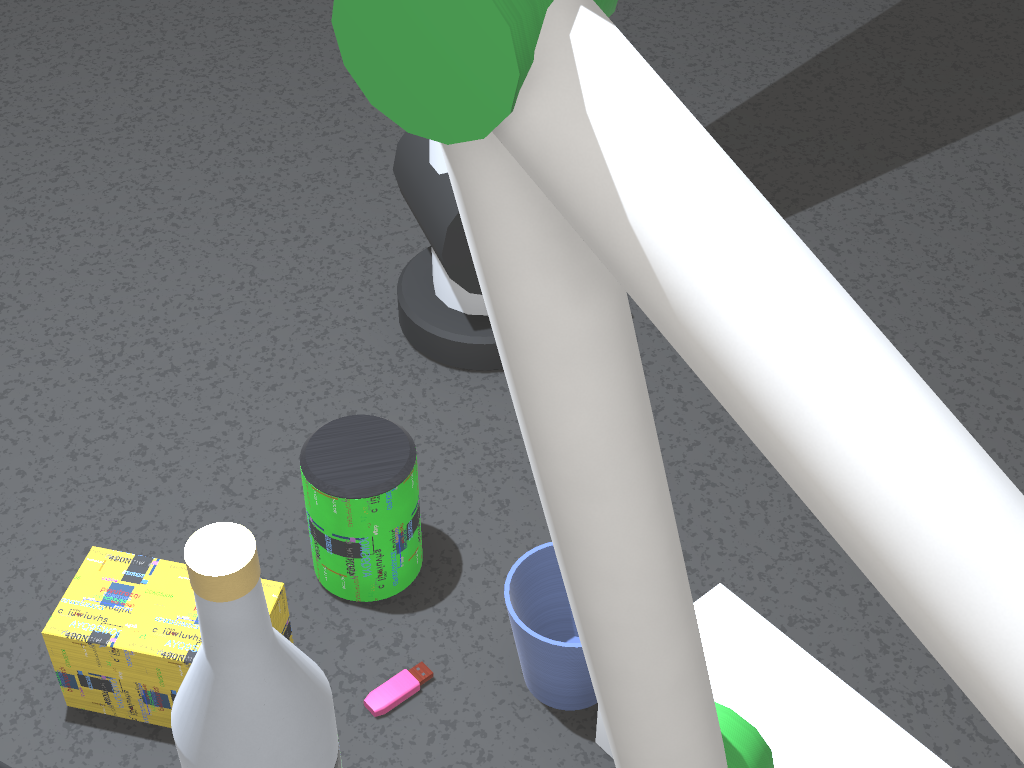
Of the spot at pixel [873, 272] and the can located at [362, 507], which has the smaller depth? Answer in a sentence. When the spot at pixel [873, 272] and the can located at [362, 507] are compared by distance to the camera, the closer is the can located at [362, 507].
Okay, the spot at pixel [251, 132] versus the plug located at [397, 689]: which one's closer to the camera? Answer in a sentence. Depth-wise, of the spot at pixel [251, 132] and the plug located at [397, 689], the nearer is the plug located at [397, 689].
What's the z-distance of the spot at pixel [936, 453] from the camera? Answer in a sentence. In this image, the depth of the spot at pixel [936, 453] is roughly 39.1 cm.
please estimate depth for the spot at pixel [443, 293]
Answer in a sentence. The depth of the spot at pixel [443, 293] is 114.1 cm.
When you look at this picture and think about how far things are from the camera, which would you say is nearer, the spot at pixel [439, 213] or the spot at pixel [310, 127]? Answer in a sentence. Between the spot at pixel [310, 127] and the spot at pixel [439, 213], the nearer to the camera turns out to be the spot at pixel [439, 213].
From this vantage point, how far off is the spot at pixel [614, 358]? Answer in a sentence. Seen from the camera, the spot at pixel [614, 358] lies at a depth of 49.4 cm.
